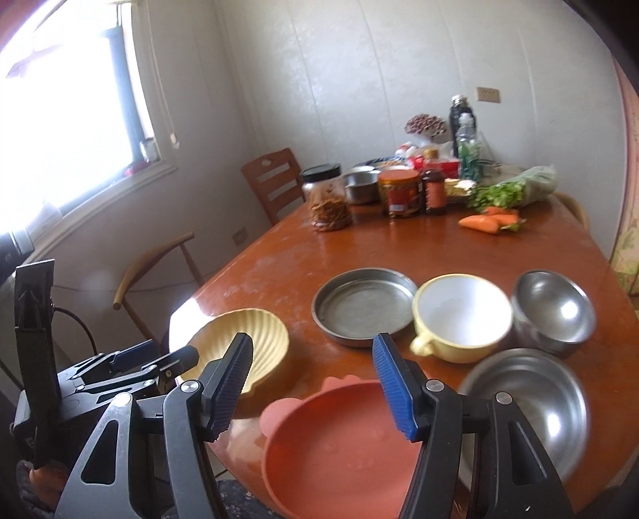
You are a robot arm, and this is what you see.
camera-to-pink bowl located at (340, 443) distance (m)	0.179
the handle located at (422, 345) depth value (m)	0.212
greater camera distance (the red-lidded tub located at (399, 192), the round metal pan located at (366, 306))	red-lidded tub
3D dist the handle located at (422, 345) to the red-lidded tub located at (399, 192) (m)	0.384
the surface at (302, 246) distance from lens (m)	0.523
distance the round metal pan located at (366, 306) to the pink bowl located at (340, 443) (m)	0.189
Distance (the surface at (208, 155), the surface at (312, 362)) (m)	1.267
